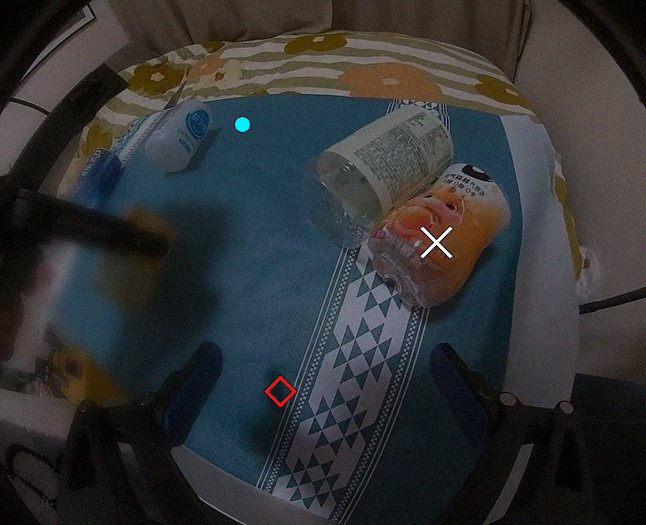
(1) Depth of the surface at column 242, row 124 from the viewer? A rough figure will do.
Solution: Around 0.25 metres.
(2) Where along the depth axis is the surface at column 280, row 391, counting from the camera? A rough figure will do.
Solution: About 0.15 metres.
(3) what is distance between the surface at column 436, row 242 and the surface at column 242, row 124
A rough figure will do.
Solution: The distance is about 0.27 metres.
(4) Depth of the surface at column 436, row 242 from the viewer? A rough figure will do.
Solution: Roughly 0.11 metres from the viewpoint.
